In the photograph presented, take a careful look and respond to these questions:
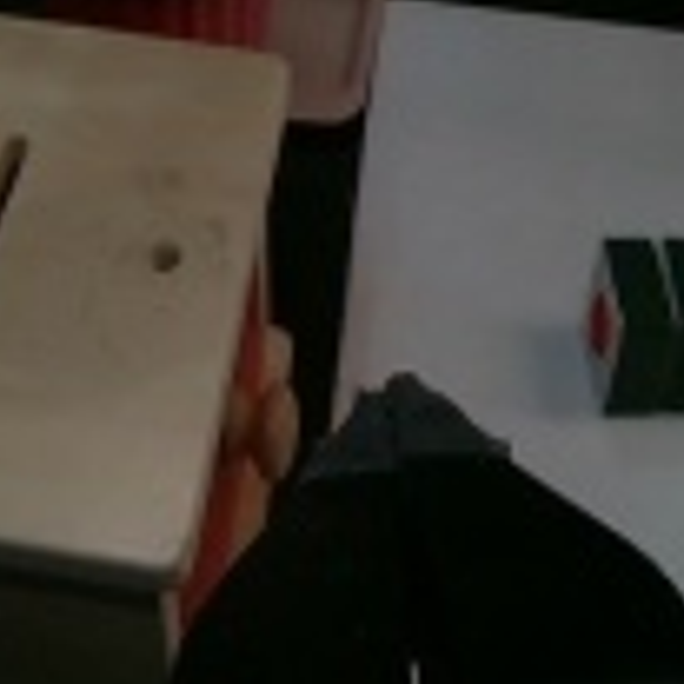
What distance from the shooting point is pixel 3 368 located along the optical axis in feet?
0.813

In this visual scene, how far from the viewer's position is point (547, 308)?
0.406 metres

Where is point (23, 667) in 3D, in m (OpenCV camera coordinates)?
(-0.082, 0.063, 0.269)

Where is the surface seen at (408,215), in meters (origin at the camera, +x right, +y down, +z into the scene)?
(0.028, -0.040, 0.432)

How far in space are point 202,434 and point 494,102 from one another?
0.276 metres

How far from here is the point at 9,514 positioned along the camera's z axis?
0.227 metres

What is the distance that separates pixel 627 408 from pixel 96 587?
211 millimetres

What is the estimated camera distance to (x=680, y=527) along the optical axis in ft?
1.155

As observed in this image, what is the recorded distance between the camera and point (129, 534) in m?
0.224

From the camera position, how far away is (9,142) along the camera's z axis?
29.3cm

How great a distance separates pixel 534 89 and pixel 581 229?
0.073 metres

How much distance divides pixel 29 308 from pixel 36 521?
4.9 cm

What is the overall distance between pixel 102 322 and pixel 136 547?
5.1cm

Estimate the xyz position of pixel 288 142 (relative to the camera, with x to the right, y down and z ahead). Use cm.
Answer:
(-2.4, -6.7, 45.7)

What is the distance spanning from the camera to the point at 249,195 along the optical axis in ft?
0.913

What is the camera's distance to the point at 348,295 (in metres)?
0.407

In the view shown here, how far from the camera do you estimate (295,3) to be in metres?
0.510
